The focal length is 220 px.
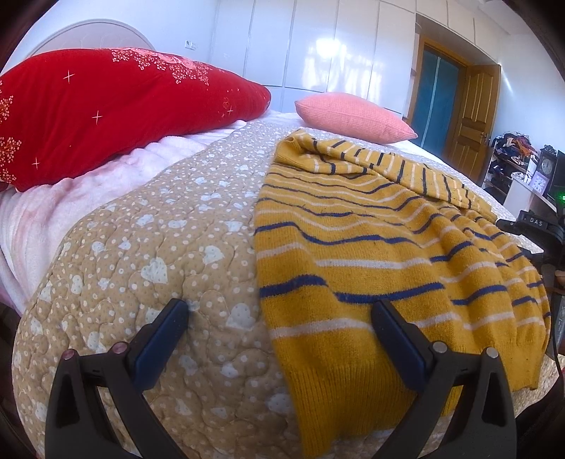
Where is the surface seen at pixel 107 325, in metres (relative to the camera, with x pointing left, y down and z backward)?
(0.101, 0.051, -0.090)

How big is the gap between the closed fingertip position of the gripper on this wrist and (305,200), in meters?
0.090

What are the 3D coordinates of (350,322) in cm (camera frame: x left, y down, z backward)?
(-3.0, 3.6, -8.4)

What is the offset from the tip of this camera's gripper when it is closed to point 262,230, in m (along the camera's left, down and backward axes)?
(0.010, -0.039, -0.002)

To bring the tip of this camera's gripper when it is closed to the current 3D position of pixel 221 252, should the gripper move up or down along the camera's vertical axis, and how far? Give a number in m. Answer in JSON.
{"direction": "up", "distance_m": 0.026}

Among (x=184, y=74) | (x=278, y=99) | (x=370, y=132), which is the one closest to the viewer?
(x=184, y=74)

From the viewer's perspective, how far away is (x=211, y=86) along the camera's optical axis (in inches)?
15.76

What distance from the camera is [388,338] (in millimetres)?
77

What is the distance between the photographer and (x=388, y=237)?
0.439 ft

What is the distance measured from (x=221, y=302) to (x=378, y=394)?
0.286 ft

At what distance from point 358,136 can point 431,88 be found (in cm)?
302.7

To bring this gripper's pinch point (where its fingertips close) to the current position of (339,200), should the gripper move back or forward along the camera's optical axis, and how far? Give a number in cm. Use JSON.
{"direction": "forward", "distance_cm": 6.8}

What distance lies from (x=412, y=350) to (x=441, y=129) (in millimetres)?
3757

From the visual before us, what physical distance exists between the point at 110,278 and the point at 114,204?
0.304 feet

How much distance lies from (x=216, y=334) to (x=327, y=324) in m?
0.054

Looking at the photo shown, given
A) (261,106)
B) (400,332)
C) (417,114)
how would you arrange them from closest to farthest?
(400,332), (261,106), (417,114)

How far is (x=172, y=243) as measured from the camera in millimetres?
125

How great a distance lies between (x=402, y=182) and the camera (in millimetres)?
253

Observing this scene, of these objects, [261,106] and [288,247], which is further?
[261,106]

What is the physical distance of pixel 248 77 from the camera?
5.855ft

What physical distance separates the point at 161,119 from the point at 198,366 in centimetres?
42.9

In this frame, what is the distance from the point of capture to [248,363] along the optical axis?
0.090 meters

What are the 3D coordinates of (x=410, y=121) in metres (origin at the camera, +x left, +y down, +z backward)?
(-1.809, -1.601, -2.268)

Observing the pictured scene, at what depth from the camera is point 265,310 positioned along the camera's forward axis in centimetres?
9.9

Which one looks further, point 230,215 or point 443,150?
point 443,150

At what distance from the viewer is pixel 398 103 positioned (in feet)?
5.634
